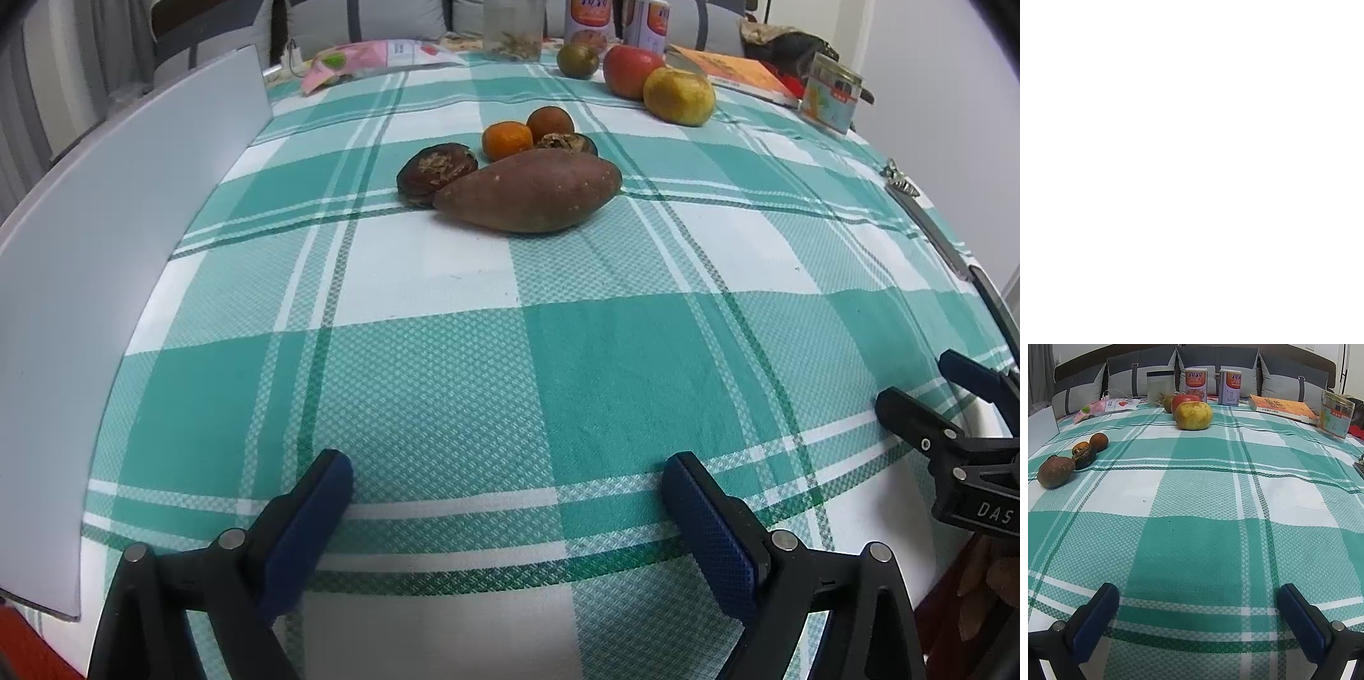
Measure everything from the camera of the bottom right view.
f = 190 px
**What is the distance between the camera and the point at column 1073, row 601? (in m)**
0.095 m

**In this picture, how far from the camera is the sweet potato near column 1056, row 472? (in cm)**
17.7 cm

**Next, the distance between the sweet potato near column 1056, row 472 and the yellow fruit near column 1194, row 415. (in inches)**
8.7 in

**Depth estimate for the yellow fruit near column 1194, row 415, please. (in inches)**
11.0 in

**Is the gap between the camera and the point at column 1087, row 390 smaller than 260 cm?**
yes

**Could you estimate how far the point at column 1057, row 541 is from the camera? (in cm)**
13.1 cm

